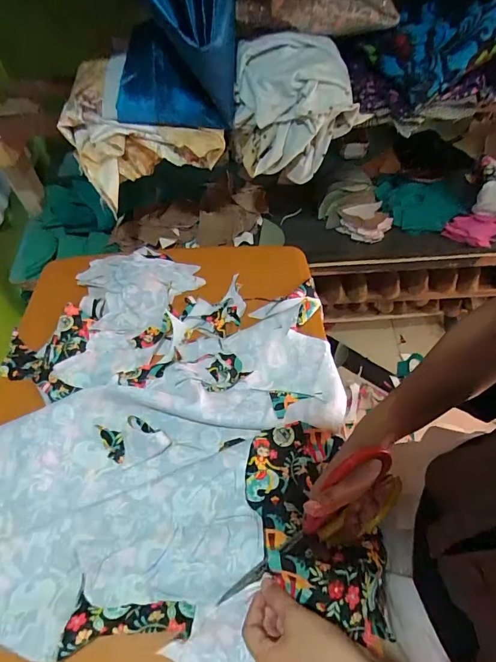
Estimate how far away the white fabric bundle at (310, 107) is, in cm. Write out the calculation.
Endpoints: (299, 32), (299, 184)
Physical size: about 24.7 cm
Apparent size = 184 - 32 = 152 px
Focal length: about 400 px
Distance from the camera = focal length * physical size / apparent size = 400 * 24.7 / 152 = 65.0 cm
